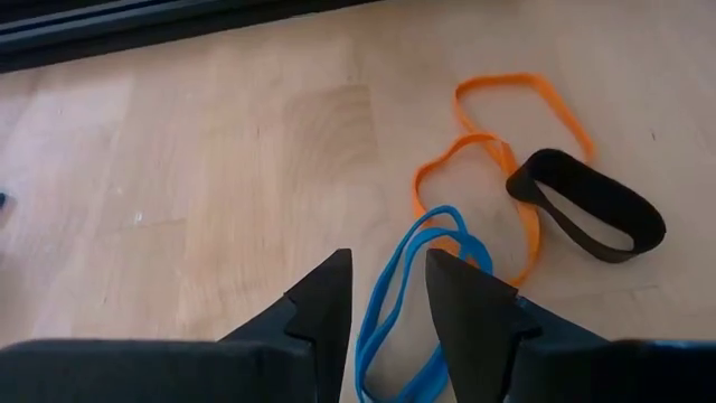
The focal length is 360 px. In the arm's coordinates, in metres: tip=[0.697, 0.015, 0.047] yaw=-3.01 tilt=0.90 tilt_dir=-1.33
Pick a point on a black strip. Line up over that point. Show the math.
Black strip: pixel (593, 190)
Spot straight below the gripper: (401, 301)
Offset right in the picture ≈ 0.076 m
Offset up in the picture ≈ 0.034 m
Picture right, in the arm's axes = (cos(yaw), sin(yaw)) = (cos(-3.01), sin(-3.01)) = (-0.991, -0.131)
Picture up, in the arm's axes = (-sin(yaw), cos(yaw)) = (0.131, -0.991)
Move = offset right * picture right + offset up * picture up = 0.076 * (-0.991, -0.131) + 0.034 * (0.131, -0.991) = (-0.071, -0.044) m
Target = tip + move = (0.697, 0.015) + (-0.071, -0.044) = (0.626, -0.029) m
Length of the move = sqrt((-0.071)^2 + (-0.044)^2) = 0.084 m
Lined up before the move (within 0.02 m)? 0.084 >= 0.02, so no
